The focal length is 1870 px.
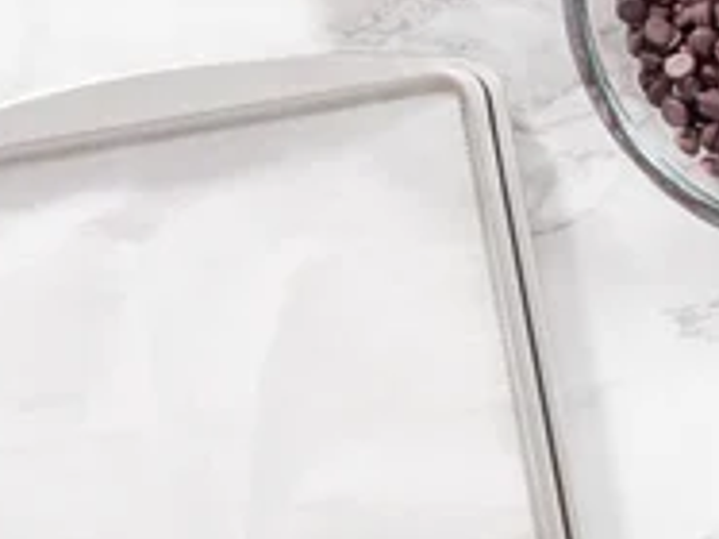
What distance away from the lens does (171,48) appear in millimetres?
1088

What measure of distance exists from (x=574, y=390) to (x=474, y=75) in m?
0.18

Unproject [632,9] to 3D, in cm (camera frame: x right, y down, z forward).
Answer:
(14, -13, 96)

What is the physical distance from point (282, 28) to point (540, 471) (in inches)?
11.5

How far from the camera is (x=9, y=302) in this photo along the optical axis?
1.05m

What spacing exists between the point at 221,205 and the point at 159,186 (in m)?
0.03

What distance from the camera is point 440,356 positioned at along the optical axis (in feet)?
3.33

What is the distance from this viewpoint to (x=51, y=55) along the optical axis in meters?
1.10

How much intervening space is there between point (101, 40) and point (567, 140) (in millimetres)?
268

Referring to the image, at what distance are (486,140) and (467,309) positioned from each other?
9 cm

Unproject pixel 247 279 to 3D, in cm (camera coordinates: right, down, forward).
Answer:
(-6, 1, 103)

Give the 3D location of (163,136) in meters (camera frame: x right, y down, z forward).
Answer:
(-0.10, -0.07, 1.04)

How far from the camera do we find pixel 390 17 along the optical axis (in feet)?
3.52

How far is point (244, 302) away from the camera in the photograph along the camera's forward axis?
103 cm

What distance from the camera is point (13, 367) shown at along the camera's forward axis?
1.05 meters

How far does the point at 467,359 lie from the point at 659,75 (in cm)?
19

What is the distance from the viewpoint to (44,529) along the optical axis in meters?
1.04

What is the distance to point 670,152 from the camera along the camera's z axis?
38.4 inches
